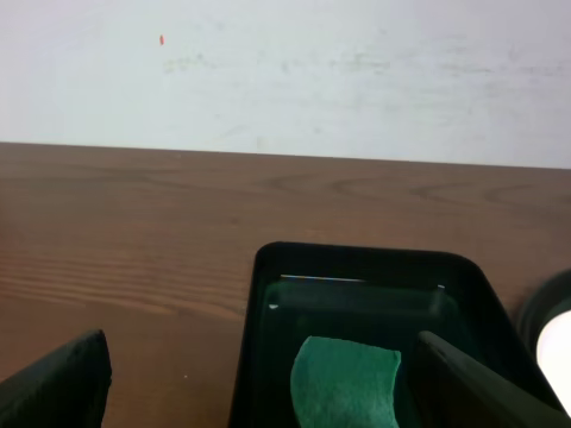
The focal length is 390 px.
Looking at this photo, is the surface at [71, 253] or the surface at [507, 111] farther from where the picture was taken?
The surface at [507, 111].
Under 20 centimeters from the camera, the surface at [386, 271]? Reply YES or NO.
NO.
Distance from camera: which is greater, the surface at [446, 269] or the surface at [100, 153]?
The surface at [100, 153].
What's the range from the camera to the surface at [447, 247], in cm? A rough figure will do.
~41 centimeters.
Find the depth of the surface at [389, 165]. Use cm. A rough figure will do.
~58 centimeters.
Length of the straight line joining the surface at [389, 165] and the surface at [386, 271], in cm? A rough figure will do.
~27 centimeters.
